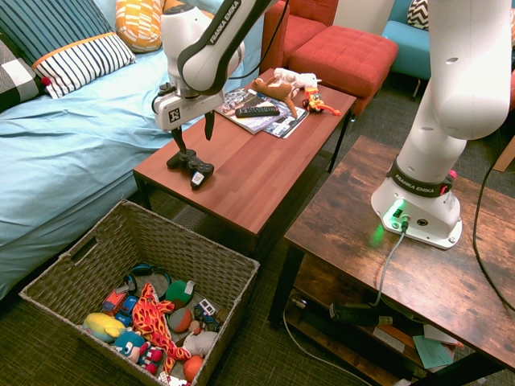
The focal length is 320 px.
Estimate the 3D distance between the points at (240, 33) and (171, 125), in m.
0.306
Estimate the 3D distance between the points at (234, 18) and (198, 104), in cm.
29.6
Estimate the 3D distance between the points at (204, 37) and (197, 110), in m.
0.259
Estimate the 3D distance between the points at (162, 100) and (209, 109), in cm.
14.3
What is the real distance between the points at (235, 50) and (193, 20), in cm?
14.5
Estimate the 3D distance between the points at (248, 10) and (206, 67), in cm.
12.3
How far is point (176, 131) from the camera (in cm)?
80.0
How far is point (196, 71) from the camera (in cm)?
58.9
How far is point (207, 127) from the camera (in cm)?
88.2
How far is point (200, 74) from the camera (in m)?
0.590
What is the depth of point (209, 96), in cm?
81.0
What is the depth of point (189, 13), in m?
0.627
